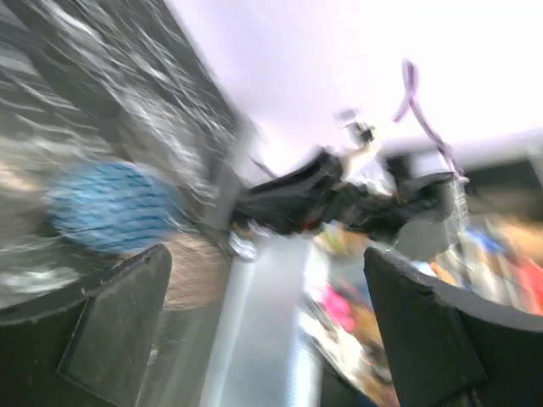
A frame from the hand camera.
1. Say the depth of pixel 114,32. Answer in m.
Close to 0.51 m.
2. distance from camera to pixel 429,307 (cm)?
Maybe 9 cm.
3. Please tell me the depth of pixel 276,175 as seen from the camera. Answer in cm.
It's about 94 cm away.
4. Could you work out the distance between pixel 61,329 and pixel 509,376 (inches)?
Close to 4 in.
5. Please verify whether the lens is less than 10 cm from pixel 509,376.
Yes
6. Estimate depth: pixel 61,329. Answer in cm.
Around 7 cm.
